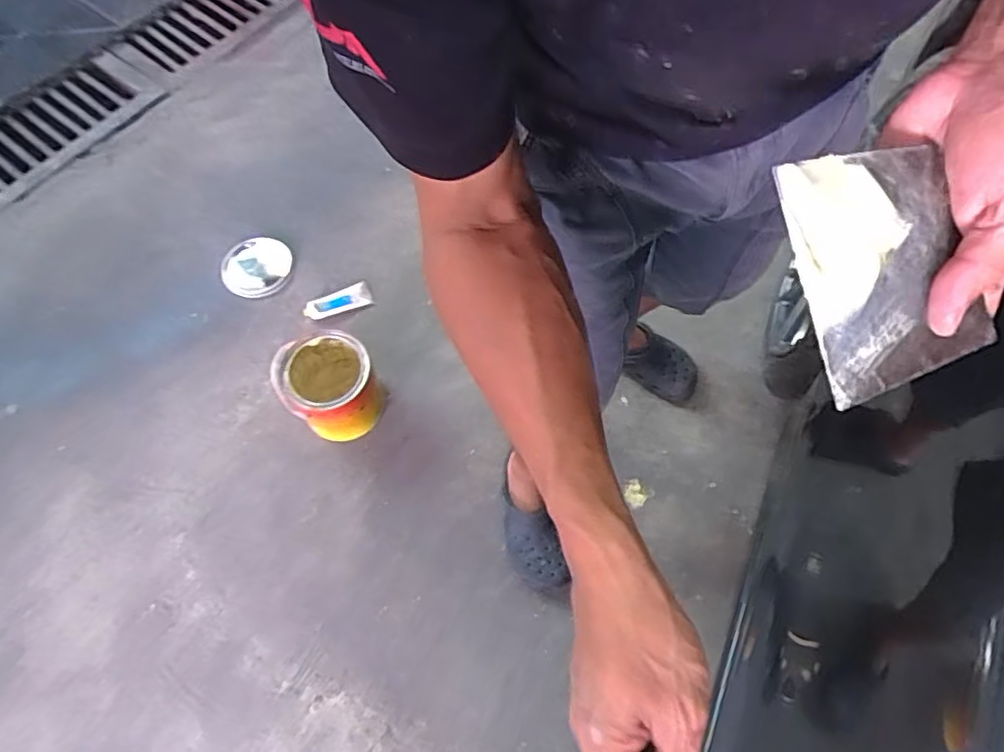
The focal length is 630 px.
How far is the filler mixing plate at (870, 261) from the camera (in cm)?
31.3
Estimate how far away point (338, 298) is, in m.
1.349
